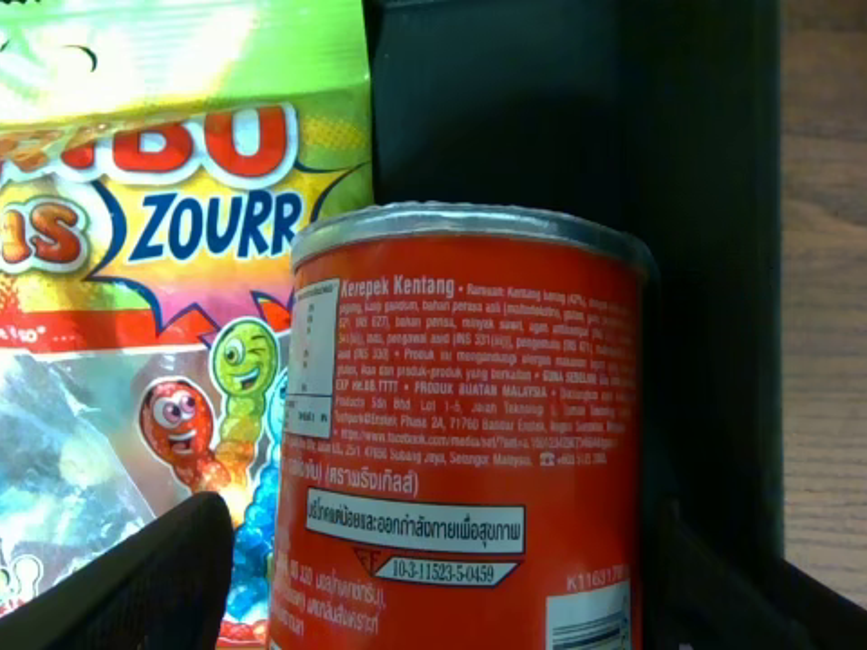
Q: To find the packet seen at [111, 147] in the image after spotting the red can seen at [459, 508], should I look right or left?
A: left
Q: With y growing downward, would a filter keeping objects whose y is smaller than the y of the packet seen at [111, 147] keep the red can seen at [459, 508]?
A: no
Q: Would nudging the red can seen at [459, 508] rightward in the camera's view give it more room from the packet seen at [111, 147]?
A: yes
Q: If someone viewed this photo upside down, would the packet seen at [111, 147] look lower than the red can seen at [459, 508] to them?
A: yes
